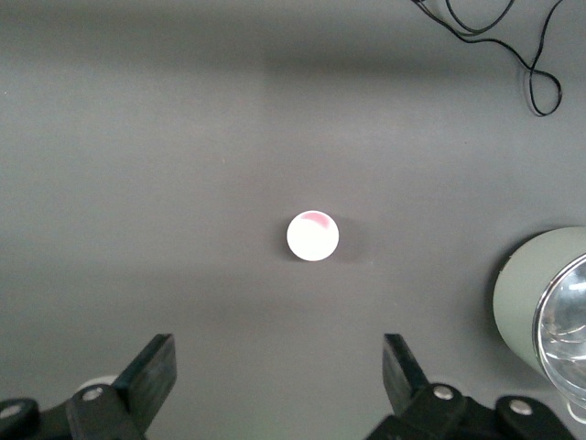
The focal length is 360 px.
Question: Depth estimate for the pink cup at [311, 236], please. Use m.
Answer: About 0.579 meters

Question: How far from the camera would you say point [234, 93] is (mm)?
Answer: About 598 millimeters

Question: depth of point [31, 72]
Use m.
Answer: About 0.611 meters

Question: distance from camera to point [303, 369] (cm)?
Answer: About 65.2 centimeters

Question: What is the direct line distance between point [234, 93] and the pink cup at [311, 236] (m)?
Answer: About 0.274 meters

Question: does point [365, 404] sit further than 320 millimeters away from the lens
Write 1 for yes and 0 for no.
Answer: 1

